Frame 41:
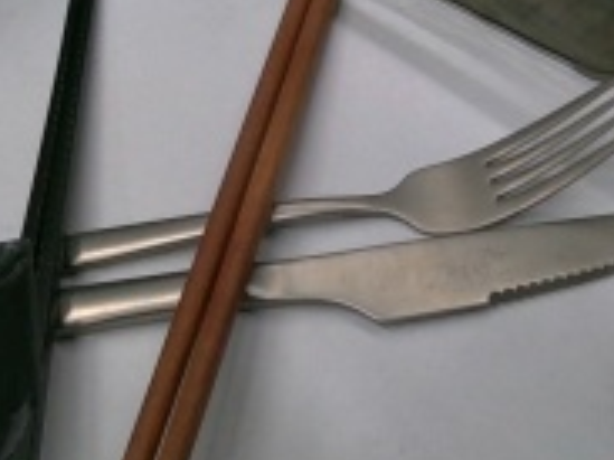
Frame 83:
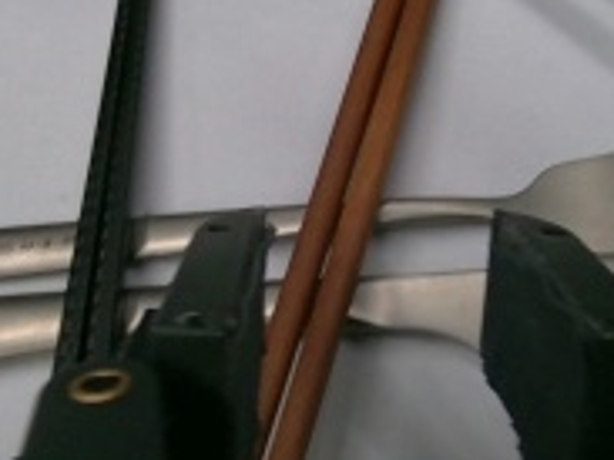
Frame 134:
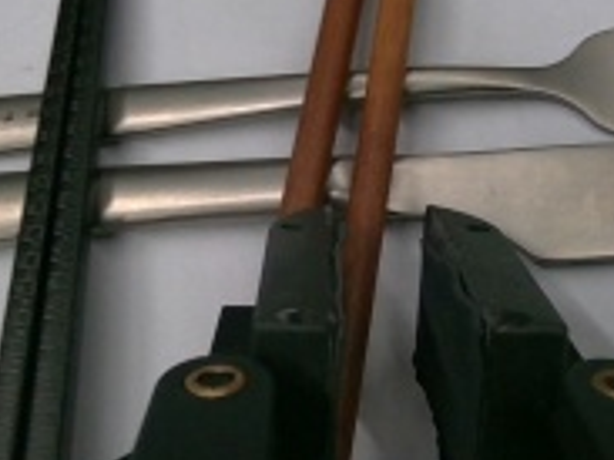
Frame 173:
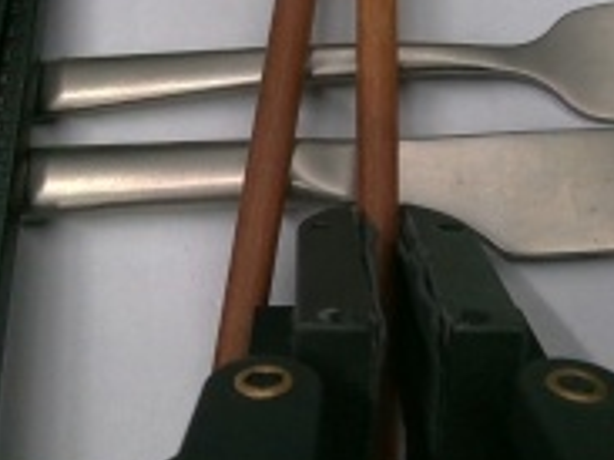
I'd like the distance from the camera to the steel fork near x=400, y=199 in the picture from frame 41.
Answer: ~0.186 m
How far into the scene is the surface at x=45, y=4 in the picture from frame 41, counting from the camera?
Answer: ~0.265 m
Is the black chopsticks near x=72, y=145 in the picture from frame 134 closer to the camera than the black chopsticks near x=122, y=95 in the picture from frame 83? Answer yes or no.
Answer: Yes
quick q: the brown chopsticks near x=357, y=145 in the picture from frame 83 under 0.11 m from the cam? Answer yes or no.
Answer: No
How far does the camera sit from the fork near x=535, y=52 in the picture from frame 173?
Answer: ~0.121 m
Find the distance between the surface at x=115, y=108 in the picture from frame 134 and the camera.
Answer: ~0.139 m
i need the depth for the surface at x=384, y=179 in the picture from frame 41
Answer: ~0.193 m
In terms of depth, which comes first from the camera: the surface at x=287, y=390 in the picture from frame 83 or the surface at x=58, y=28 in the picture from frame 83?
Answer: The surface at x=287, y=390 in the picture from frame 83
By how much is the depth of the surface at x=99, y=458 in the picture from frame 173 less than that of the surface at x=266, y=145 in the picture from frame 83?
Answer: 0.065 m
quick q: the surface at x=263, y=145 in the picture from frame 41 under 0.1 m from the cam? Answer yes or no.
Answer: No
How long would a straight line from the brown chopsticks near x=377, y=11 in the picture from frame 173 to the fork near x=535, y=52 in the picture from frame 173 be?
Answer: ~0.030 m
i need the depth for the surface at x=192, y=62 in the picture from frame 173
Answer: ~0.124 m
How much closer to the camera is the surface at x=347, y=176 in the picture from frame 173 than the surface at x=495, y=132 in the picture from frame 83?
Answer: 0.064 m
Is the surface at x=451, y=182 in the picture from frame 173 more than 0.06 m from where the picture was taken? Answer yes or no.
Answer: Yes
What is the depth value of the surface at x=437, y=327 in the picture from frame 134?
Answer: ~0.087 m
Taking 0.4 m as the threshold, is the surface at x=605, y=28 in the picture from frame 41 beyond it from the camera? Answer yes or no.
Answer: No
